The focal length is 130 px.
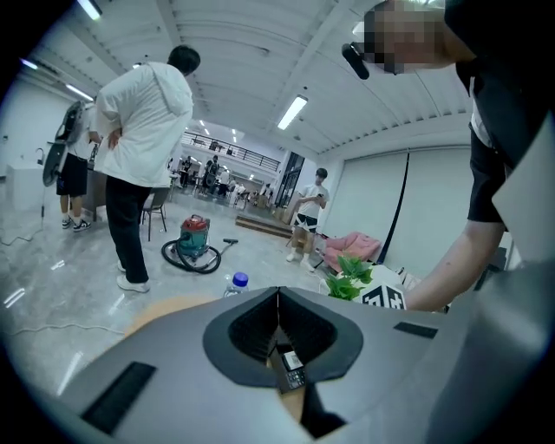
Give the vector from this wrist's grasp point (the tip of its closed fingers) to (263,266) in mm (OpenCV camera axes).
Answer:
(-173, 536, 1617)

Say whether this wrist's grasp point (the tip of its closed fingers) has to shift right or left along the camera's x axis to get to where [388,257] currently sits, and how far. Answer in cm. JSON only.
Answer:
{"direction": "right", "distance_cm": 179.8}

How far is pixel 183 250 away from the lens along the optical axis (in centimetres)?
128.0

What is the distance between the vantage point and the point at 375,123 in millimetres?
1677

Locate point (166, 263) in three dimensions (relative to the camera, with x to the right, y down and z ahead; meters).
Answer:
(-1.081, 0.398, 1.061)

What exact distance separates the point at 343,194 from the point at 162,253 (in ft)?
11.504

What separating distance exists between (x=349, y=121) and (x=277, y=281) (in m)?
3.059

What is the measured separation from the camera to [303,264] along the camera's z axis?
2123 millimetres

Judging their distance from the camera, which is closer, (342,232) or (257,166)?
(342,232)

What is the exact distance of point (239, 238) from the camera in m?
2.438

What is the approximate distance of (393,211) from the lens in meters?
1.723

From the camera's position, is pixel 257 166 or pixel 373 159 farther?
pixel 257 166

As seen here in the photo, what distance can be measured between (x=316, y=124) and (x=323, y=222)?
7.802 feet

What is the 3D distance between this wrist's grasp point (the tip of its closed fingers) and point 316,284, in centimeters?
183.7

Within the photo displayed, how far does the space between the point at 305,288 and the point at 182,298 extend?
56.86 inches

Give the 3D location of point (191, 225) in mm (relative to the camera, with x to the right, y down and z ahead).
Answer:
(-888, 17, 1249)

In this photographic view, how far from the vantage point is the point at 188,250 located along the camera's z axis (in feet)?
4.241

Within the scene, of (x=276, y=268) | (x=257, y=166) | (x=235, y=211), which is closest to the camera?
(x=276, y=268)

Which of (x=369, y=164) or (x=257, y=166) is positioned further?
(x=257, y=166)

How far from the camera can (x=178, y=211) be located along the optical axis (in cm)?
268.8

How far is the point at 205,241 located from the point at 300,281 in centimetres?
131.4

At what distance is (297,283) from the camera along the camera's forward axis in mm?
1584

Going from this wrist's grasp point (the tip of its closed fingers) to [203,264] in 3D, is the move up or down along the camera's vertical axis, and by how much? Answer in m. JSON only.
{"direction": "down", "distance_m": 0.399}

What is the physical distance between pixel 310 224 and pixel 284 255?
2.513 ft

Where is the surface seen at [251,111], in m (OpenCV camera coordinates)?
(-0.558, -2.679, 2.544)

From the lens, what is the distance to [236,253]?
6.004 feet

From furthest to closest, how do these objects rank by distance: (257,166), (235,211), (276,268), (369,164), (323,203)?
(257,166)
(235,211)
(369,164)
(323,203)
(276,268)
